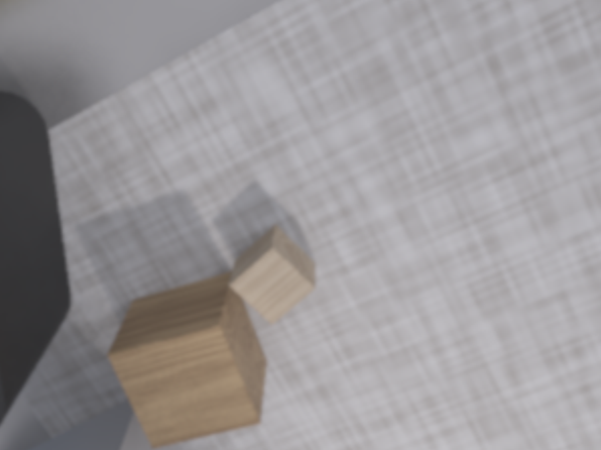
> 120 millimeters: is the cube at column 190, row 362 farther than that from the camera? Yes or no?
yes
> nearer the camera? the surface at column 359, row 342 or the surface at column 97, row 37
the surface at column 97, row 37
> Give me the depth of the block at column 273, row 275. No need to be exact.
269 millimeters
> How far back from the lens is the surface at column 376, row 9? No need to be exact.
256 millimeters
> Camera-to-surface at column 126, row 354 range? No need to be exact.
259 millimeters
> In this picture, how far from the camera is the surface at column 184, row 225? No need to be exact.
286 millimeters
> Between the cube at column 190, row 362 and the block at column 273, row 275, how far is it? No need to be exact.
42 millimeters
